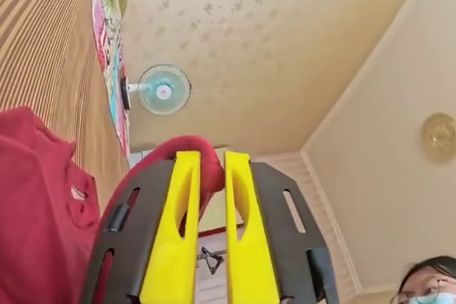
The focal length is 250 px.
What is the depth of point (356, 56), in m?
2.625
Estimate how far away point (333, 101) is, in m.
3.347
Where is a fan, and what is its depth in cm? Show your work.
Location: (165, 88)
Endpoints: (156, 65), (156, 114)
Size in the image = 114 - 65 = 49 px
True size ≈ 41.1 cm
Distance from the camera = focal length × true size / size in the image = 250 × 41.1 / 49 = 209.7 cm
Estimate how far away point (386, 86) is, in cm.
252.2
